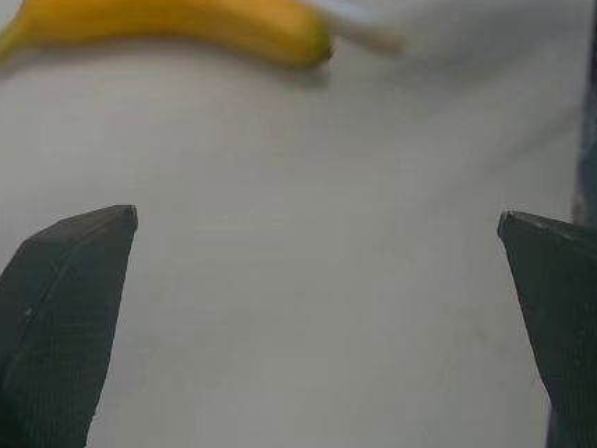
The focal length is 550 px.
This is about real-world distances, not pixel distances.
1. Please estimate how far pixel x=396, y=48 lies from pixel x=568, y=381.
26.8 cm
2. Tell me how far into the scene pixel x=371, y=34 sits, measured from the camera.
31.5 cm
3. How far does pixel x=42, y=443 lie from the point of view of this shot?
6.4 cm
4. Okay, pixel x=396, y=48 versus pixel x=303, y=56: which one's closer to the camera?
Pixel x=303, y=56
